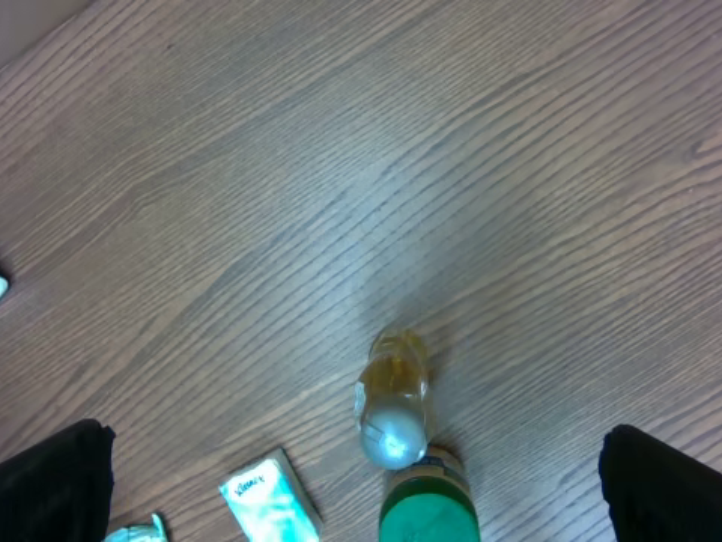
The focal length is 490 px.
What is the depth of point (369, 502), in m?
0.396
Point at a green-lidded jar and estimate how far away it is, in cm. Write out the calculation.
Location: (427, 514)
Opposite edges: (385, 493), (470, 493)
Size in pixels = 470 − 385 = 85 px
Real size ≈ 5.6 cm
Distance from the camera = focal length × real size ÷ size in pixels = 490 × 5.6 ÷ 85 = 32.3 cm
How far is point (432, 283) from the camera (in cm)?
38.9
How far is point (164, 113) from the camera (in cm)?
40.3
